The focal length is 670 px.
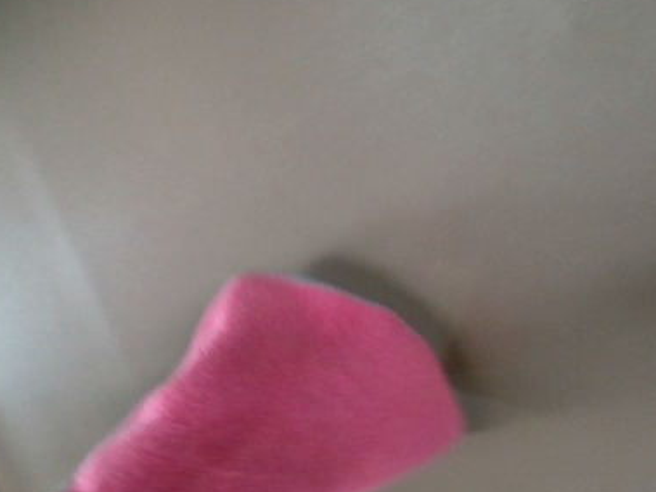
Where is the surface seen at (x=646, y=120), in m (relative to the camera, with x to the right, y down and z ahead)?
(0.162, -0.064, 0.365)

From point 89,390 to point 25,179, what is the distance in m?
0.223

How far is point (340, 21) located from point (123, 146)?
0.220 metres

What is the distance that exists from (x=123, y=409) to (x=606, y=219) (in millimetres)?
475

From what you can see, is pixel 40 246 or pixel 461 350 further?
pixel 40 246

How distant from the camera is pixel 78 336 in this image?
0.648 metres

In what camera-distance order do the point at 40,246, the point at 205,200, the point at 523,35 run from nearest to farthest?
the point at 523,35 < the point at 205,200 < the point at 40,246

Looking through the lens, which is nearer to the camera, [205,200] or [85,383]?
[205,200]

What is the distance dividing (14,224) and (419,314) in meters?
0.428

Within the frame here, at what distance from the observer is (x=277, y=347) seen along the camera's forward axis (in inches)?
15.73

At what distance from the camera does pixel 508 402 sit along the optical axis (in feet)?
1.456

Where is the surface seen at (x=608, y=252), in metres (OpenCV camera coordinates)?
(0.155, 0.004, 0.391)

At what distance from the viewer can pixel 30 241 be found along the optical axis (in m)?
0.644

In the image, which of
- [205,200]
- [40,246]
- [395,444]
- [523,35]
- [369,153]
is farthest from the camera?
[40,246]

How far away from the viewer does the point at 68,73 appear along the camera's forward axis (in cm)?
55.6

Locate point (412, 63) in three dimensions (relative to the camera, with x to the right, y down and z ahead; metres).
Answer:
(0.050, -0.109, 0.415)

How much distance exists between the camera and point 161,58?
0.504 meters

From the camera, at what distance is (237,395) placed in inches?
15.32

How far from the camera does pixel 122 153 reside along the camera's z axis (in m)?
0.551

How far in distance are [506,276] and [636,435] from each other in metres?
0.120

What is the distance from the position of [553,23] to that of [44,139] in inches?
17.23

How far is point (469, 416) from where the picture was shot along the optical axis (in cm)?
46.0

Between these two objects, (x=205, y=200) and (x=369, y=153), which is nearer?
(x=369, y=153)
